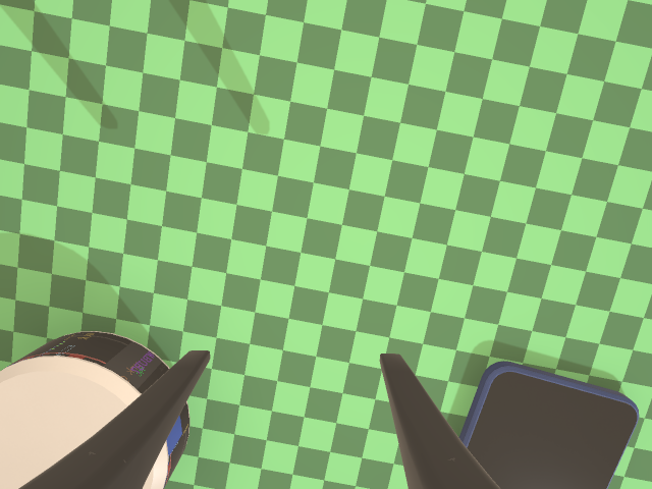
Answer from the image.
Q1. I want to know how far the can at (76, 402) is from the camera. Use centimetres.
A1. 16.4 cm

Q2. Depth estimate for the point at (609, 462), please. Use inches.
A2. 7.6 in

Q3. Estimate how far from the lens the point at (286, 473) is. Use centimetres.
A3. 20.6 cm

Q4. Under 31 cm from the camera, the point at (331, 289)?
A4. yep

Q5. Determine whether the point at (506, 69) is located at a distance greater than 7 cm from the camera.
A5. yep

